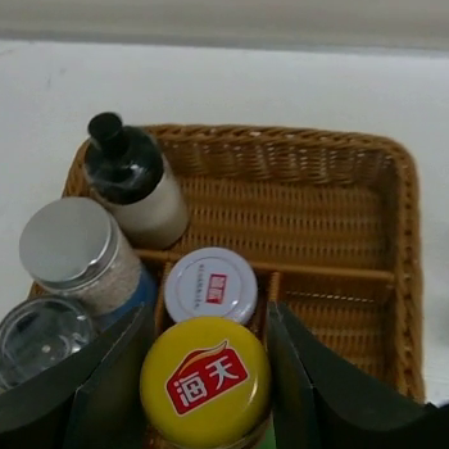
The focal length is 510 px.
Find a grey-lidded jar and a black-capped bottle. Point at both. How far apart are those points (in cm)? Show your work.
Grey-lidded jar: at (75, 250), depth ≈ 29.4 cm
Black-capped bottle: at (128, 171), depth ≈ 36.3 cm
Difference in the image plane ≈ 6.0 cm
Depth difference = 36.3 - 29.4 = 6.9 cm
Straight-line distance = √(difference in the image plane² + depth difference²) = √(6.0² + 6.9²) = 9.1 cm
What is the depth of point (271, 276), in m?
0.381
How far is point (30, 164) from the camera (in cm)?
53.2
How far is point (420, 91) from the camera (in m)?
0.512
